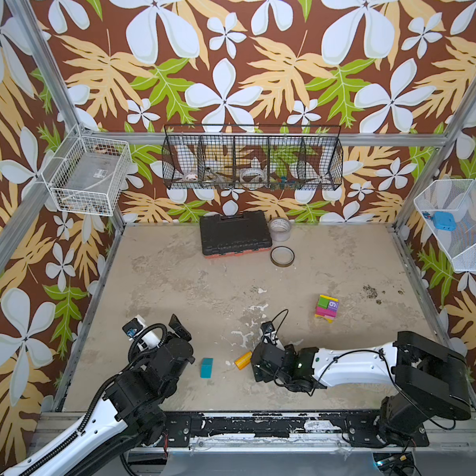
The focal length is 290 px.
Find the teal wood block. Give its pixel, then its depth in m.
(207, 366), 0.862 m
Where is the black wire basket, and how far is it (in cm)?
(201, 156), 98.4 cm
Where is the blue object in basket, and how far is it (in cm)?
(445, 221), 87.1 cm
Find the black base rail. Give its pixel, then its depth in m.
(361, 429), 0.757 m
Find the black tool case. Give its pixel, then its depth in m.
(220, 235), 1.139 m
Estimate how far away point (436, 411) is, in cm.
46.2
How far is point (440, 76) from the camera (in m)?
0.821
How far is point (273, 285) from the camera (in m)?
1.063
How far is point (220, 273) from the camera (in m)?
1.073
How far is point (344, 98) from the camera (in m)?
0.863
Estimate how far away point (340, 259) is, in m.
1.120
